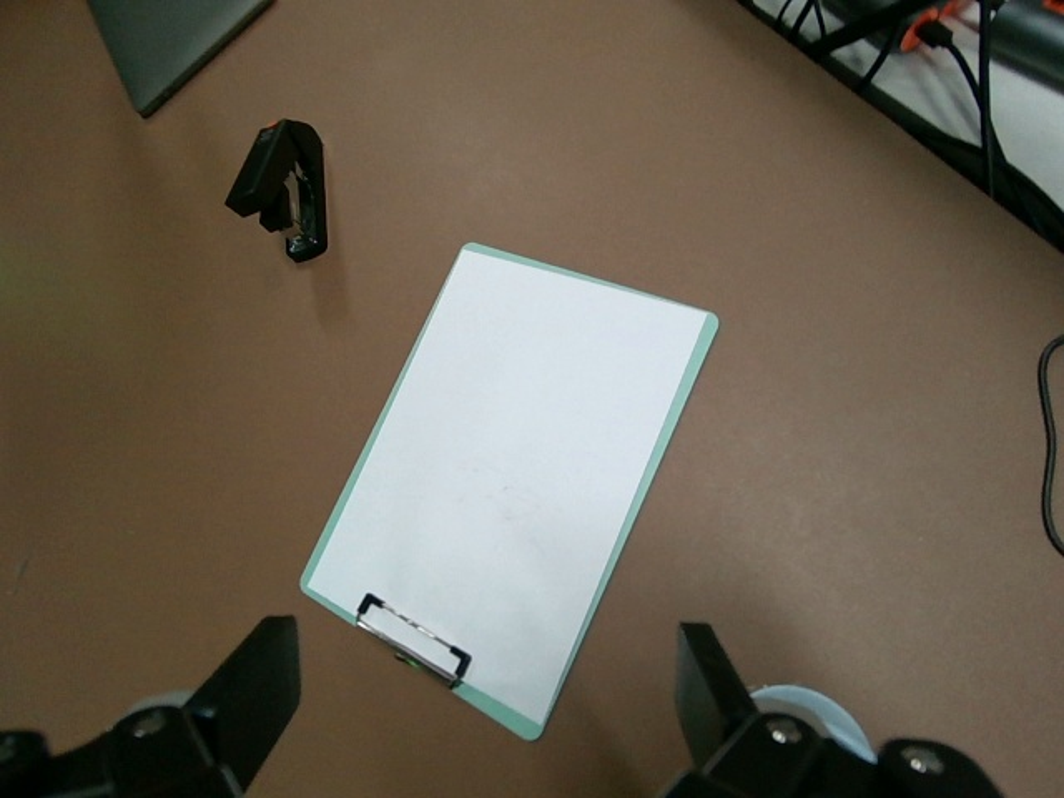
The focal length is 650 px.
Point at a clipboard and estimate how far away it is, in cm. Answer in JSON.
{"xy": [477, 527], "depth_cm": 46.1}
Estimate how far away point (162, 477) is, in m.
0.587
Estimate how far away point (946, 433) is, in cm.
37.7
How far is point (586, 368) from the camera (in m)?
0.467
